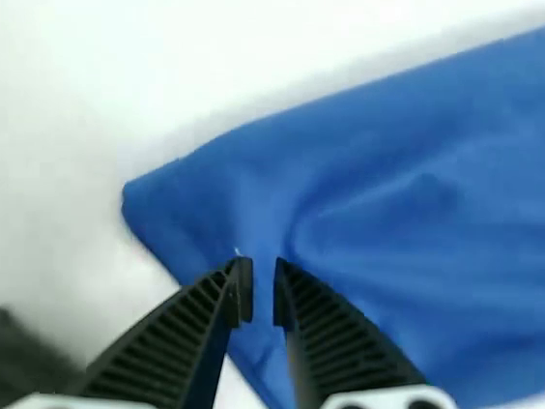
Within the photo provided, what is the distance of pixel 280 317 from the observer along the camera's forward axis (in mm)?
117

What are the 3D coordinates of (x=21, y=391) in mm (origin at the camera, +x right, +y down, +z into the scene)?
(-90, 67, 155)

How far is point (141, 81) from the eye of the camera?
130 mm

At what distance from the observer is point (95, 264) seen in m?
0.15

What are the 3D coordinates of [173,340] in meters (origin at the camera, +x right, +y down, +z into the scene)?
(-0.021, 0.029, 0.092)

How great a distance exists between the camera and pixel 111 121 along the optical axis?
13.5 centimetres

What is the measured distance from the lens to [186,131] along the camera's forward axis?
0.14 meters

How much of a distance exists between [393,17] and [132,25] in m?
0.08

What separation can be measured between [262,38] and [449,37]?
0.06 meters

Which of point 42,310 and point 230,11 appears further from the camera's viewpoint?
point 42,310

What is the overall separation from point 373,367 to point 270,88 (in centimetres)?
8.4

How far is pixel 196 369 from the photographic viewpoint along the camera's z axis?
87 mm

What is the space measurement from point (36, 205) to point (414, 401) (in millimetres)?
129

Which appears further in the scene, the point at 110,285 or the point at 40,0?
the point at 110,285

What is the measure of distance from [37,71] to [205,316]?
8.9 cm

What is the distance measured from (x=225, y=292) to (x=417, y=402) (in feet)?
0.17

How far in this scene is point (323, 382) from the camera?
82mm

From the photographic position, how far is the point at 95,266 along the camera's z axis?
0.510ft

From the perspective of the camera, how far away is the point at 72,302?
16.2 centimetres

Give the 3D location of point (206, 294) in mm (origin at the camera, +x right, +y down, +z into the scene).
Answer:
(-17, 23, 110)
